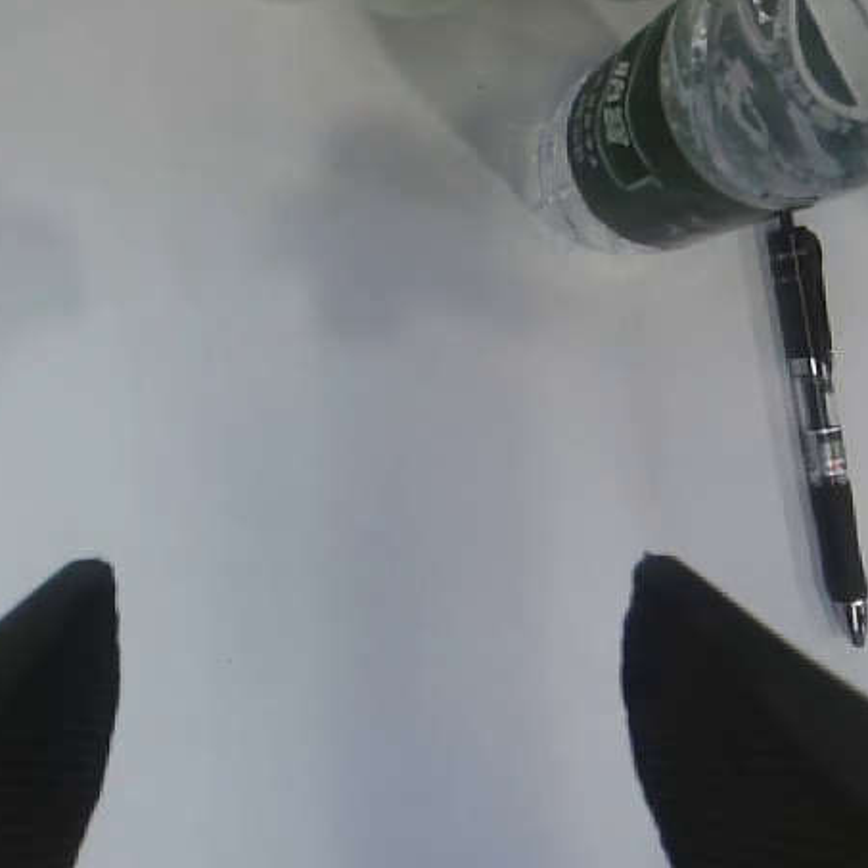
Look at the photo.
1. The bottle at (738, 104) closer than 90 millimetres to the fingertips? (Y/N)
N.
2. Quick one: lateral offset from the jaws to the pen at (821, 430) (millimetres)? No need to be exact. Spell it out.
Right: one hundred forty-six millimetres.
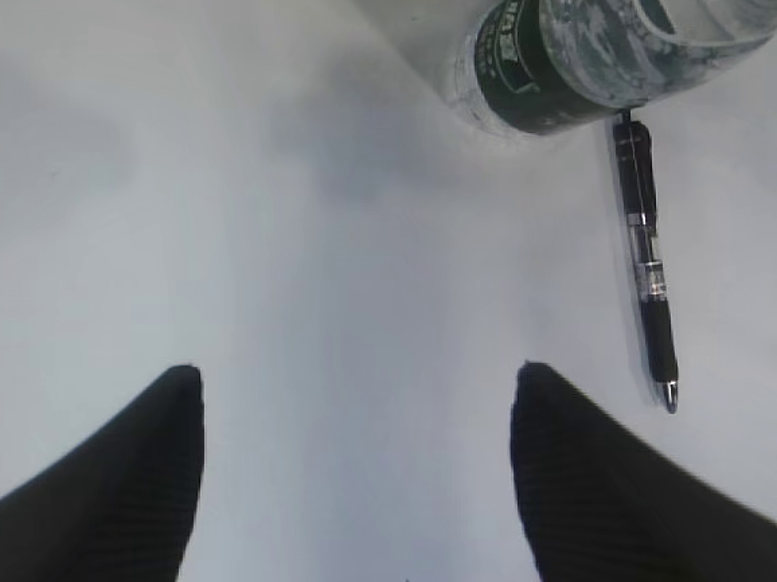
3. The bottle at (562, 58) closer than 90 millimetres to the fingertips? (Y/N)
N.
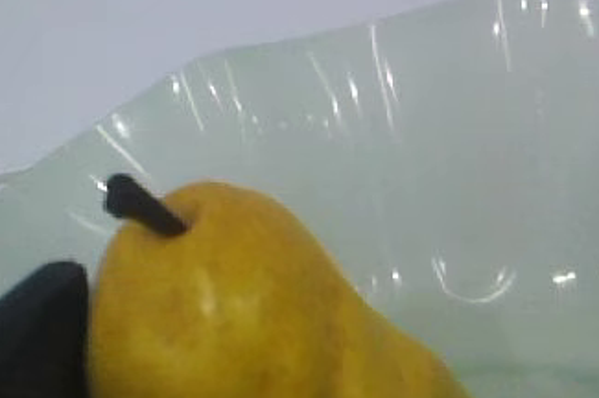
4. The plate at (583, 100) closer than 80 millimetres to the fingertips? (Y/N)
N.
